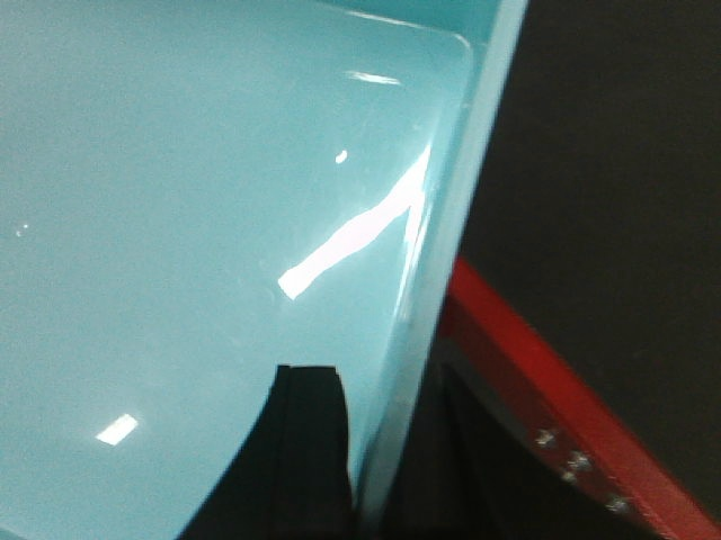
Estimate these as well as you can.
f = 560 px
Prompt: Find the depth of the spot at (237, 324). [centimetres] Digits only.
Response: 18.2

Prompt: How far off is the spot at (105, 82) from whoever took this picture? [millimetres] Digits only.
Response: 202

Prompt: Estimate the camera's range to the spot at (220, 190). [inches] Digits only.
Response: 7.6

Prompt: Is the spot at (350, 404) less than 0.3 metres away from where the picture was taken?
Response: yes

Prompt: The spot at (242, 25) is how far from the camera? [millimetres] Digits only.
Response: 200

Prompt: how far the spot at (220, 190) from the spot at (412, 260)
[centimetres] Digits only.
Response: 7.2

